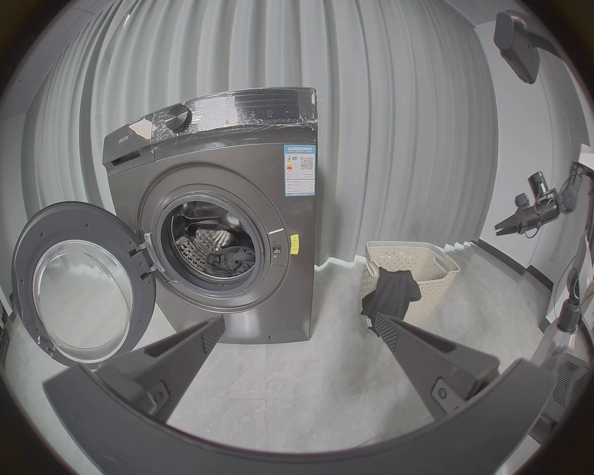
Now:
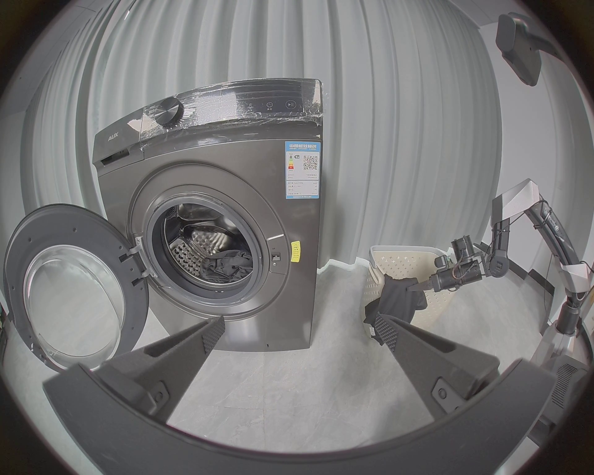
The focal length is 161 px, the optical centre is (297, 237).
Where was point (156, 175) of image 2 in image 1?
[166, 175]
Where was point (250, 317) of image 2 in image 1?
[252, 309]
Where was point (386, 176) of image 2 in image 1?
[382, 175]
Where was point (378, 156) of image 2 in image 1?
[374, 156]
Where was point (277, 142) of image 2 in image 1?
[276, 145]
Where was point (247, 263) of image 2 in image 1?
[249, 258]
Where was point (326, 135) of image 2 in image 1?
[323, 137]
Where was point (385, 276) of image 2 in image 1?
[380, 268]
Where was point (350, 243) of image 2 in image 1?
[348, 241]
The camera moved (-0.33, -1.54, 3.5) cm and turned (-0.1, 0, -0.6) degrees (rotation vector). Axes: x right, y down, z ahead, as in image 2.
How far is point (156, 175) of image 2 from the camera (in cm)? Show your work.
Match in image 1: (166, 175)
Lens distortion: too large to triangulate
Depth ~ 26.7 cm
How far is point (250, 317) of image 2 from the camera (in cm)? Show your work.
Match in image 1: (252, 309)
Lens distortion: too large to triangulate
Depth ~ 44.9 cm
